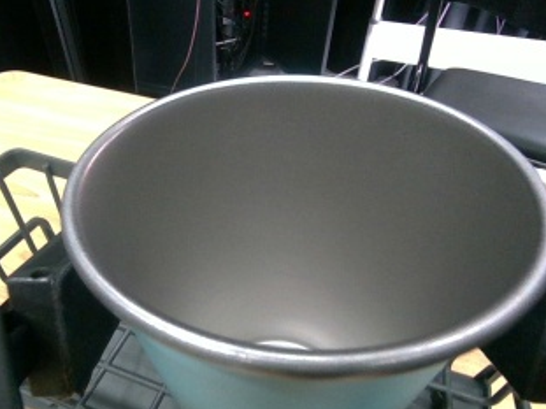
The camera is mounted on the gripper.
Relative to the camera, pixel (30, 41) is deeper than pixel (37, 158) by 1.04 m.
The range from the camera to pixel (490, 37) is 1.40 m.
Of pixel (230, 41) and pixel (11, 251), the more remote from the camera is pixel (230, 41).
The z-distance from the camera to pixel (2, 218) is 0.27 m.
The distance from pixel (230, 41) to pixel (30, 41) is 0.83 m.
